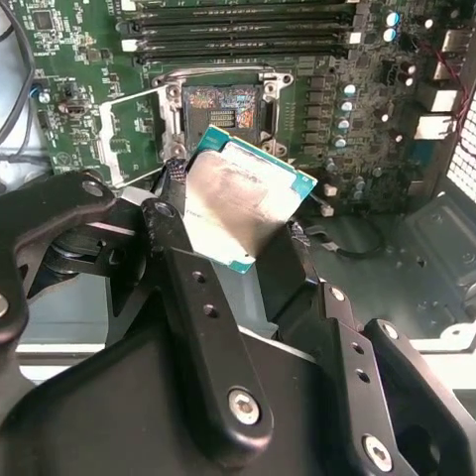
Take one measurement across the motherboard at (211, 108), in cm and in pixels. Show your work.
Real span ≈ 30.0 cm
Endpoints: (39, 108), (453, 108)
Span in pixels = 453 − 39 = 414 px
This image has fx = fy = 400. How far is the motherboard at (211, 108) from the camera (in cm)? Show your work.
Depth = focal length × real span ÷ span in pixels = 400 × 30.0 ÷ 414 = 29.0 cm
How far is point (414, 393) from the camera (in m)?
0.095
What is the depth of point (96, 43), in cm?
27.3
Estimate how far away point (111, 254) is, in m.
0.107
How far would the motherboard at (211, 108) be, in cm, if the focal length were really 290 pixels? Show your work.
Depth = focal length × real span ÷ span in pixels = 290 × 30.0 ÷ 414 = 21.0 cm
